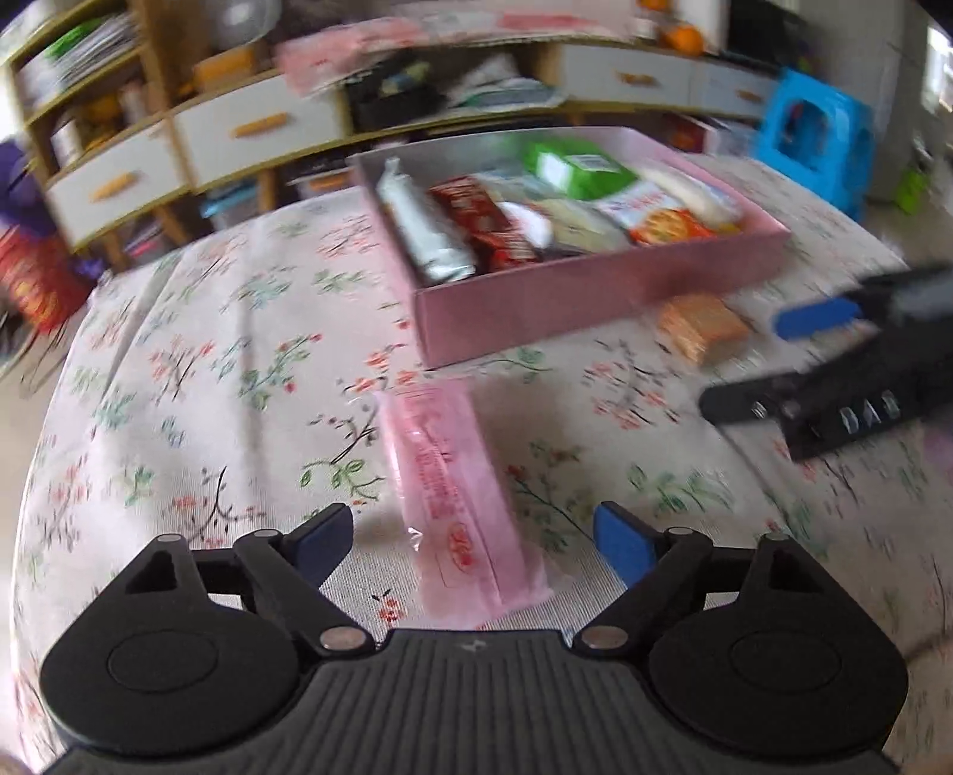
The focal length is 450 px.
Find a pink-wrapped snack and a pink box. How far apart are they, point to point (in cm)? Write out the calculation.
Pink-wrapped snack: pixel (477, 572), depth ~ 12.9 cm
Pink box: pixel (488, 313), depth ~ 19.6 cm
Gap across the image ~ 9.2 cm
Depth gap = 19.6 - 12.9 = 6.7 cm
Straight-line distance = sqrt(gap across the image**2 + depth gap**2) = sqrt(9.2**2 + 6.7**2) = 11.4 cm
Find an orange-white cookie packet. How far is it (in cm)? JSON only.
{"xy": [650, 213], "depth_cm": 23.3}
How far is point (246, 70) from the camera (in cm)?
65.3
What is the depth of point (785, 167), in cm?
97.3
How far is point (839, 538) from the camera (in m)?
0.141
